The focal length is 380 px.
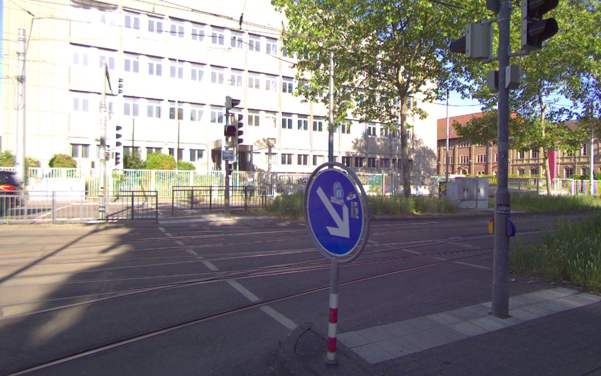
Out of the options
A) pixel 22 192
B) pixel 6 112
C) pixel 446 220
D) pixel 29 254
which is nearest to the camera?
pixel 29 254

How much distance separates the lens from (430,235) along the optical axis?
10.4m

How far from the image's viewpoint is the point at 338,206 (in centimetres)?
250

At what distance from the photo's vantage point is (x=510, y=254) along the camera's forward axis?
20.6ft

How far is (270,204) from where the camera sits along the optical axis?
50.1ft

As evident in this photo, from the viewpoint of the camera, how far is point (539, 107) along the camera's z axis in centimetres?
2394

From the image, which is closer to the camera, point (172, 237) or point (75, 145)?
point (172, 237)

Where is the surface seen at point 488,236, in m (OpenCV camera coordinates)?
(2.09, 0.51, 4.12)

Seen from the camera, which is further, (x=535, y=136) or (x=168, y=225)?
(x=535, y=136)

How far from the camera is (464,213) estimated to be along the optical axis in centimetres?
1567

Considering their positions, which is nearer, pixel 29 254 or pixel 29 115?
pixel 29 254

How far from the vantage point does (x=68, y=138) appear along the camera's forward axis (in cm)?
4007

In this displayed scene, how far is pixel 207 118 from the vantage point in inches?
1816

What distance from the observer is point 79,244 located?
28.9ft

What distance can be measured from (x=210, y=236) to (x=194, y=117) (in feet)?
125

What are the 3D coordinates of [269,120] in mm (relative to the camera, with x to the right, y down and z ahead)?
(-4011, -8541, 49955)

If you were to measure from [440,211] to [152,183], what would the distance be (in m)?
20.5

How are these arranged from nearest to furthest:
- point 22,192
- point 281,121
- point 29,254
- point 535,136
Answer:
point 29,254
point 22,192
point 535,136
point 281,121

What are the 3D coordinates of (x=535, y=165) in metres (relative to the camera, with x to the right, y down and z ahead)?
(44.90, -4.06, 70.17)

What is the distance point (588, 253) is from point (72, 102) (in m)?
50.2

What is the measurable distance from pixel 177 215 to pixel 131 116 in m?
33.1

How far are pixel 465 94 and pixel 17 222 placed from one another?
2020cm

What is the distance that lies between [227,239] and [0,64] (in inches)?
1589
